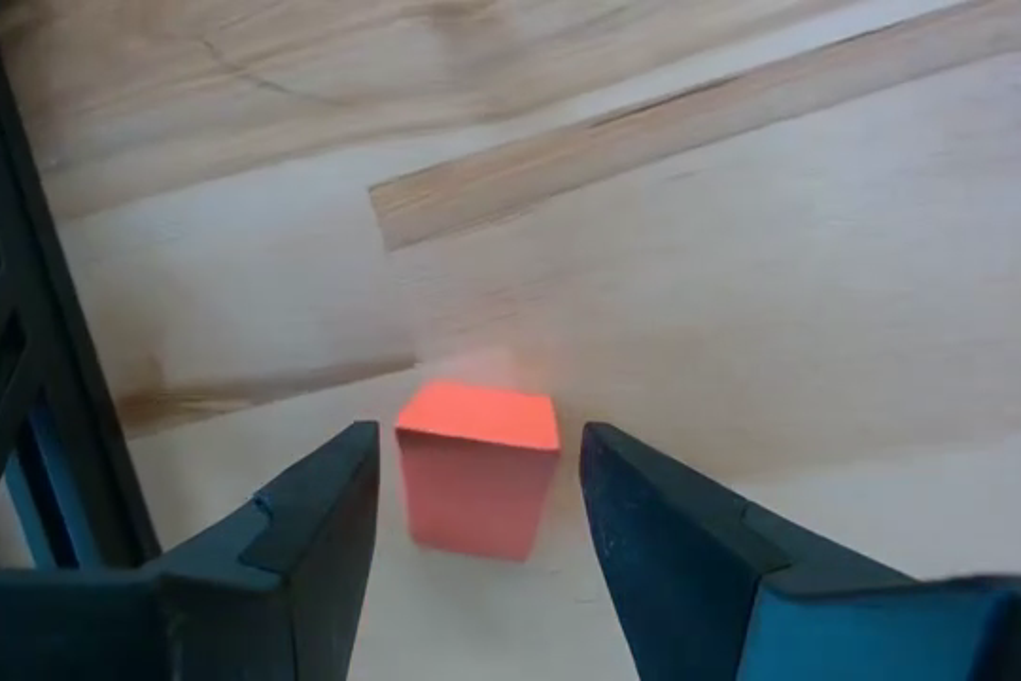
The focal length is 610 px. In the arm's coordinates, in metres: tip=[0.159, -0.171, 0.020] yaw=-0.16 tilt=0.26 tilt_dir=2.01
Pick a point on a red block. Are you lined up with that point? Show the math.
Red block: at (456, 419)
Where the gripper would land: (496, 423)
Offset right in the image ≈ -0.007 m
Offset up in the image ≈ 0.002 m
Image right, in the arm's axes = (cos(yaw), sin(yaw)) = (cos(-0.16), sin(-0.16)) = (0.987, -0.159)
Image up, in the arm's axes = (-sin(yaw), cos(yaw)) = (0.159, 0.987)
Move = offset right × image right + offset up × image up = -0.007 × (0.987, -0.159) + 0.002 × (0.159, 0.987) = (-0.007, 0.003) m
New position = tip + move = (0.159, -0.171) + (-0.007, 0.003) = (0.152, -0.168) m
Distance to move = √((-0.007)² + 0.003²) = 0.008 m
Lined up (within 0.02 m)? 0.008 < 0.02, so yes
